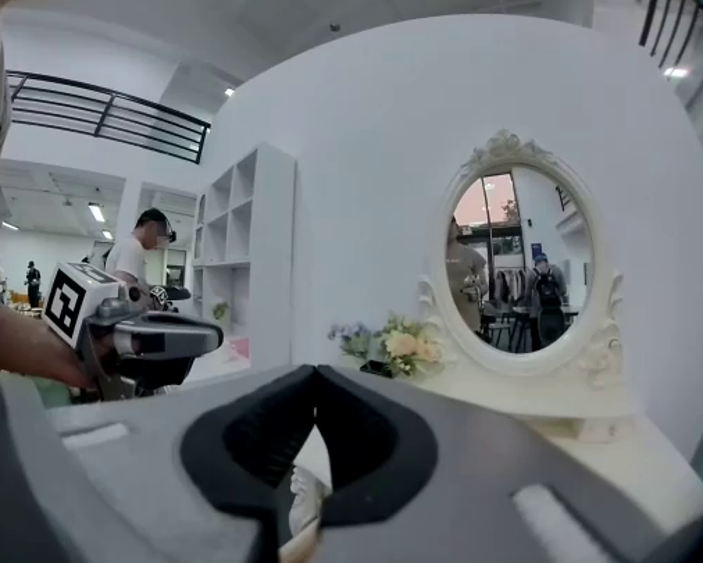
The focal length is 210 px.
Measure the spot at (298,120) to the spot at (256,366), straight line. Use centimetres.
~161.7 cm
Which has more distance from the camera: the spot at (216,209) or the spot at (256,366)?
The spot at (216,209)
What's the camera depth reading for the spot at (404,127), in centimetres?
~78.4 cm
